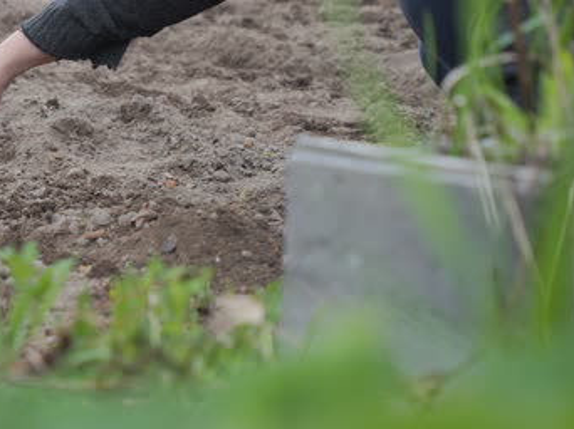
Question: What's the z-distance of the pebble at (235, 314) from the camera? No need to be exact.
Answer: 223cm, roughly.

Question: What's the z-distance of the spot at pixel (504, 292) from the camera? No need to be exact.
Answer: 184cm, roughly.

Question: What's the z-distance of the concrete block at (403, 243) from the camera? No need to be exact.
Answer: 190cm, roughly.

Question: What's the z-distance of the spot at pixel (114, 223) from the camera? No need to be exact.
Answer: 291cm, roughly.

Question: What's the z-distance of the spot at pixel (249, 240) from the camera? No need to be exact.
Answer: 268cm, roughly.

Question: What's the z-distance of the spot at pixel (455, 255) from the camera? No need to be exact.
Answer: 186cm, roughly.

